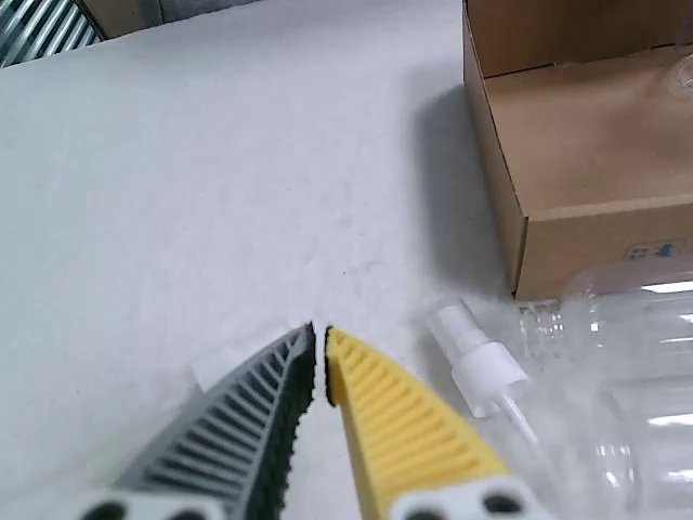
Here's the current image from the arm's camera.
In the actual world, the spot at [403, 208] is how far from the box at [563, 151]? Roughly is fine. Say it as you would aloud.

seventy-eight millimetres

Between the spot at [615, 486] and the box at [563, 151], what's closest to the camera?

the spot at [615, 486]

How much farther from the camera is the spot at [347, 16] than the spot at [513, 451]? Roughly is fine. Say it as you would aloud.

one hundred sixty-one millimetres

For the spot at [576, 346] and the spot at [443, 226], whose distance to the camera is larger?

the spot at [443, 226]

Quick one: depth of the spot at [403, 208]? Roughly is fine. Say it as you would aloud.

two hundred thirty-one millimetres

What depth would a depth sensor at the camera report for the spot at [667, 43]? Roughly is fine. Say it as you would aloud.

two hundred forty-seven millimetres

